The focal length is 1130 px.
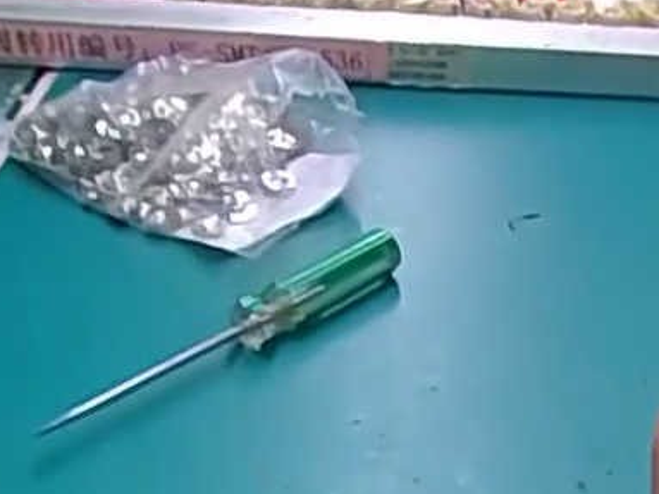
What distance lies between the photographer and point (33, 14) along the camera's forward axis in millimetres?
457

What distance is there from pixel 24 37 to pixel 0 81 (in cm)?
1.9

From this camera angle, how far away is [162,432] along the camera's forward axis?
0.284 meters

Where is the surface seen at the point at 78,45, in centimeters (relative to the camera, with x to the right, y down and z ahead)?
(-9.3, -7.6, 45.8)

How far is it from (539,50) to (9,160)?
0.659ft

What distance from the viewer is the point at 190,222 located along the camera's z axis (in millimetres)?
361

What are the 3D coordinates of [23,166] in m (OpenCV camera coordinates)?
(-0.097, -0.025, 0.389)

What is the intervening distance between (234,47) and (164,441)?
21.3 cm

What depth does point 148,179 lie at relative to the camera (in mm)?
374

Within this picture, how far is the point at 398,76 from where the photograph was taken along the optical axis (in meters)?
0.458

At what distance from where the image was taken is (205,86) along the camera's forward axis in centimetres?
42.2

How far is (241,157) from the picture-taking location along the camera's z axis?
39.0 centimetres

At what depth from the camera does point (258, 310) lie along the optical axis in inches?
12.23

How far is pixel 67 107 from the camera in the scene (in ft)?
1.298

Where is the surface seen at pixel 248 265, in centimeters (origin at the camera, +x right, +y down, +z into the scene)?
(-2.3, 0.6, 34.6)
